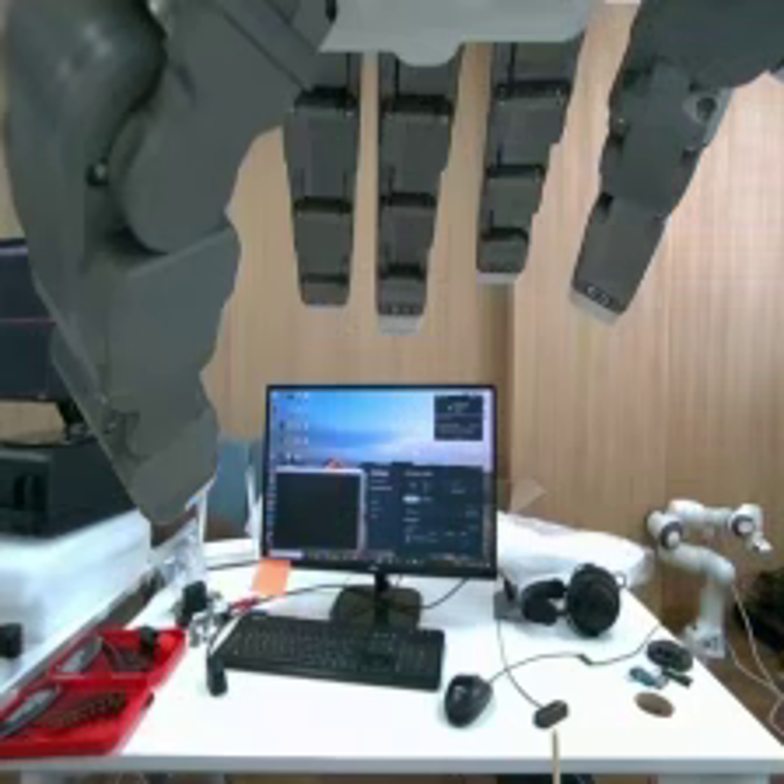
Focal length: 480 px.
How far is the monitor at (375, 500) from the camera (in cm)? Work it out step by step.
Actual size ≈ 52.1 cm
Opposite edges: (267, 500), (495, 500)
Apparent size = 495 - 267 = 228 px
Depth = focal length · actual size / apparent size = 480 · 52.1 / 228 = 109.7 cm
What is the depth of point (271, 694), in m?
0.827
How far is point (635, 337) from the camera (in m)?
2.532
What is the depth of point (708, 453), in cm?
272.8
